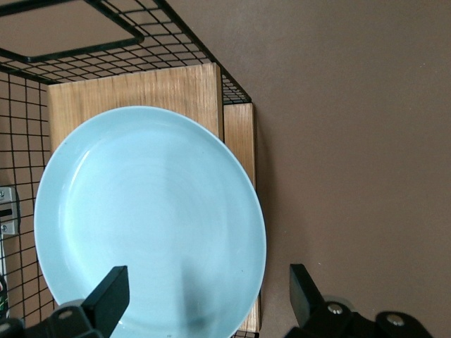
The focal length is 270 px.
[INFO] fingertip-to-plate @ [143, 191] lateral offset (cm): left by 5.1
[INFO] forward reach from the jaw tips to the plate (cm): 4.4
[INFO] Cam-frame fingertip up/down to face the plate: up
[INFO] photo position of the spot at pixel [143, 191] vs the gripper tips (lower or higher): higher
